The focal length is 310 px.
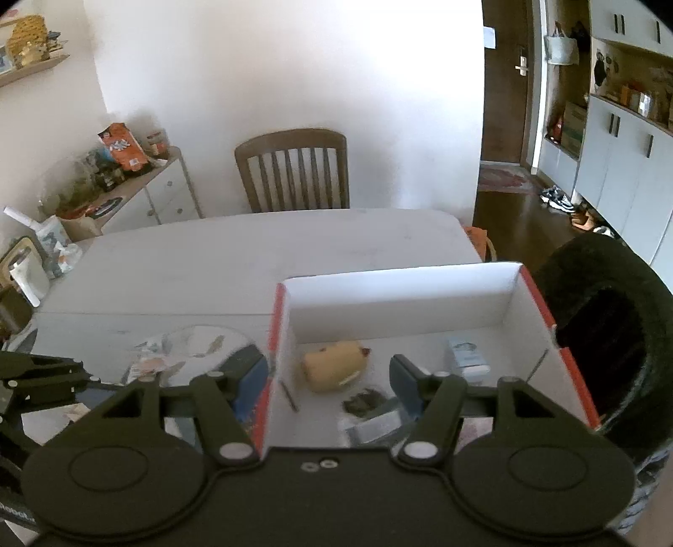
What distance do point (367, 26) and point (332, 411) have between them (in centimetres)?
117.1

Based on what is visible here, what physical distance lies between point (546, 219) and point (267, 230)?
216.9 centimetres

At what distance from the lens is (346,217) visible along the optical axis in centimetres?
62.0

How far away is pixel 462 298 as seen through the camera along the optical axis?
347 mm

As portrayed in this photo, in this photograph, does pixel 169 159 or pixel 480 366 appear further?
pixel 169 159

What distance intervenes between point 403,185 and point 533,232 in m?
1.205

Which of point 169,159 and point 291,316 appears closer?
point 291,316

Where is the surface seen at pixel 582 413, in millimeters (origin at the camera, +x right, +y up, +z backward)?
(213, -106, -184)

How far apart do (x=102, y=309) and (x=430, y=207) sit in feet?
4.162

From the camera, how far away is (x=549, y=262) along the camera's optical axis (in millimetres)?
587

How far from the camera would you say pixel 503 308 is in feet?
1.165

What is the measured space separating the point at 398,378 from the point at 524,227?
7.267 ft

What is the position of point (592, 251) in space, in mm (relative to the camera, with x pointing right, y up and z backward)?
(532, 73, -466)

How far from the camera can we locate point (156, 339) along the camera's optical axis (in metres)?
0.434

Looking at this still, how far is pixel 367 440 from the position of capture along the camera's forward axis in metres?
0.219

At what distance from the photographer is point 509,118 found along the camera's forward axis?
2.248 metres

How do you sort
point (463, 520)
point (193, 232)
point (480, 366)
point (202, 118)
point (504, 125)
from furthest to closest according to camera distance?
point (504, 125) > point (202, 118) > point (193, 232) > point (480, 366) > point (463, 520)

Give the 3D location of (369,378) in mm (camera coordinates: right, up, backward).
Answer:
(45, -105, -353)

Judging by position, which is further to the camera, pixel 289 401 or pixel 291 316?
pixel 291 316

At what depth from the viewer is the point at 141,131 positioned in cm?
110.7

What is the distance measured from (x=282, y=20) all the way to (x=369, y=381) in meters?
1.180

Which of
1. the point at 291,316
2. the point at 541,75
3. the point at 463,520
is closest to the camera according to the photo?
the point at 463,520

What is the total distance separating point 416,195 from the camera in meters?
1.276
